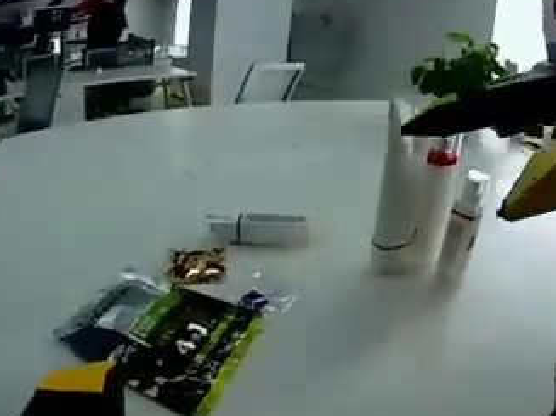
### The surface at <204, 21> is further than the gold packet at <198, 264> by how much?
Close to 2.364m.

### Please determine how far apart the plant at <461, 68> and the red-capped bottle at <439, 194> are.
The distance is about 0.809m.

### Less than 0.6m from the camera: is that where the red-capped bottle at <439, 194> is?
Yes.

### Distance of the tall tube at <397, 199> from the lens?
Depth: 0.334m.

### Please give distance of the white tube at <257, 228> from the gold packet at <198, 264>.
Roughly 0.081m in a straight line.

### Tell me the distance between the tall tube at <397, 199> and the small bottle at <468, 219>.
Just about 0.076m.

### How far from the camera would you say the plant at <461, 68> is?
The plant at <461, 68> sits about 0.933m away.

